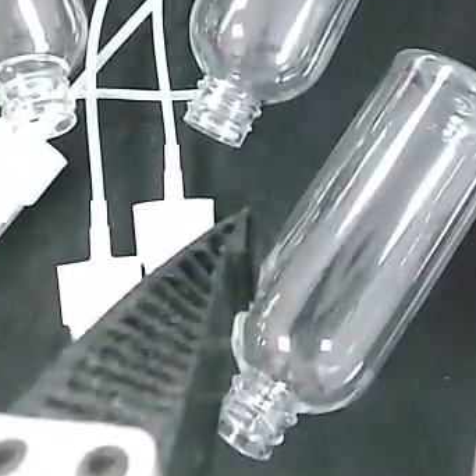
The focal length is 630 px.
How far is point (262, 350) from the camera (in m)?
0.155
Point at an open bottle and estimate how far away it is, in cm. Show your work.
Position in the image: (389, 226)
Endpoints: (289, 217), (422, 302)
Apparent span = √((422 - 289)² + (302 - 217)²) = 158 px
Real span ≈ 4.1 cm
Depth = focal length × real span / apparent span = 630 × 4.1 / 158 = 16.3 cm
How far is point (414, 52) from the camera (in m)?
0.167
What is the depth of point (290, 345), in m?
0.154
